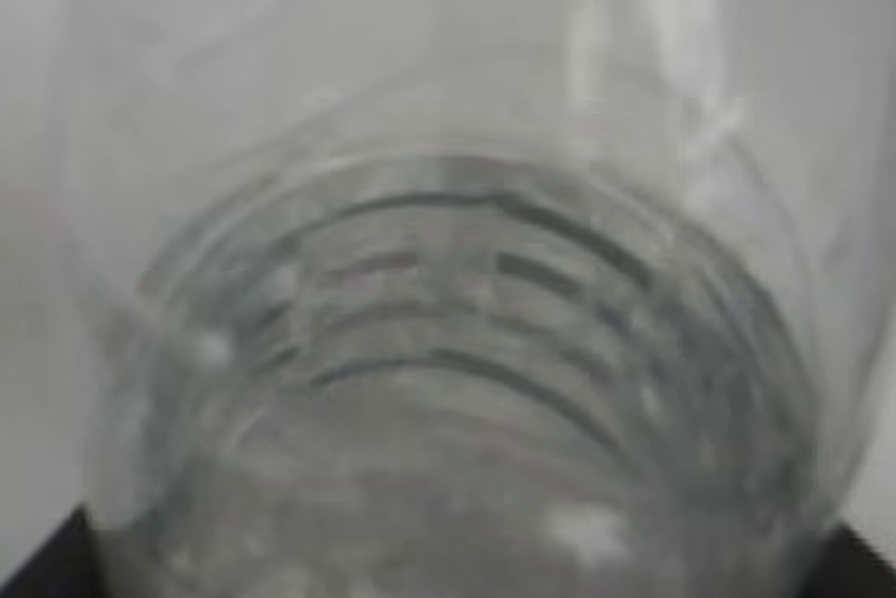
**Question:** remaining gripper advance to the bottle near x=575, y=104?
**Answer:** 14.3 centimetres

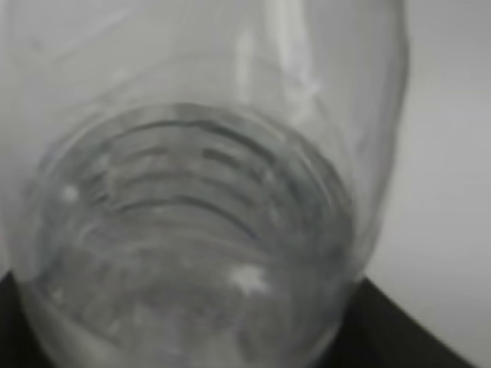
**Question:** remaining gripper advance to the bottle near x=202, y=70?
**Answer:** 14.8 centimetres

